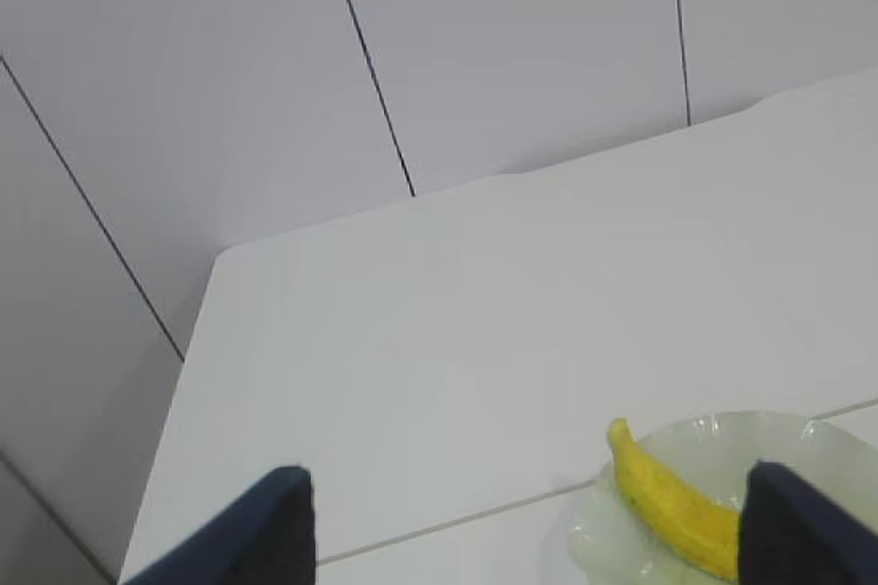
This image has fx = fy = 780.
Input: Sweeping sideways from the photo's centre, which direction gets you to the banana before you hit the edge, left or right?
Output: right
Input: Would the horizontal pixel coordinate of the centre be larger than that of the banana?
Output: no
